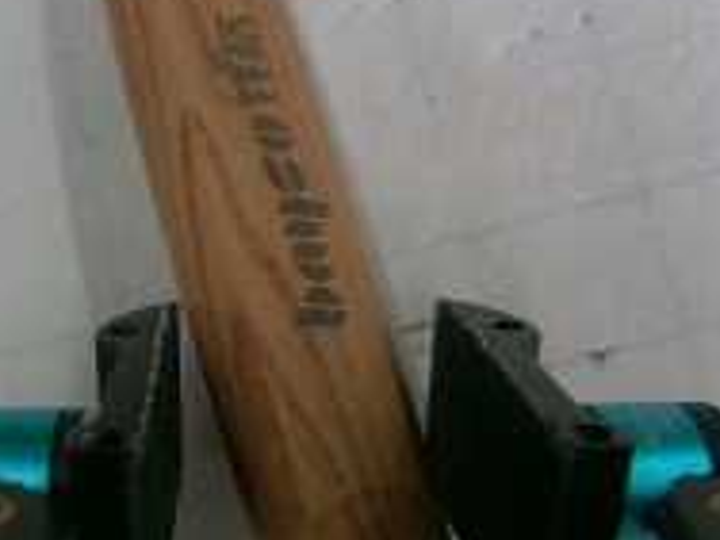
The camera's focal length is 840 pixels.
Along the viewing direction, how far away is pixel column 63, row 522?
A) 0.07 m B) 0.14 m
A
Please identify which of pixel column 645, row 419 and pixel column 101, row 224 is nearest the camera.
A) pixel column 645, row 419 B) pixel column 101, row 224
A
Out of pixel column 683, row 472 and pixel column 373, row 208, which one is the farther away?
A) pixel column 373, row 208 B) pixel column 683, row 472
A
